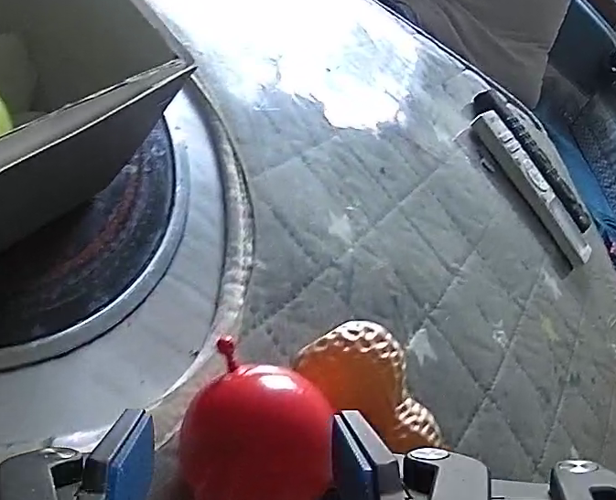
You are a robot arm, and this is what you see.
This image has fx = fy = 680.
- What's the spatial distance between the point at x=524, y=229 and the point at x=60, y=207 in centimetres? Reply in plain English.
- The distance of the point at x=524, y=229 from the point at x=60, y=207 is about 40.0 cm.
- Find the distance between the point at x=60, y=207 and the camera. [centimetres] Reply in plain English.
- Looking through the camera, the point at x=60, y=207 is about 23.0 cm away.
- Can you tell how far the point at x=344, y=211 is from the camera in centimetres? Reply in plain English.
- The depth of the point at x=344, y=211 is 36.4 cm.
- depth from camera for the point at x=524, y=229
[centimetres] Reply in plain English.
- The scene depth at the point at x=524, y=229 is 53.2 cm.
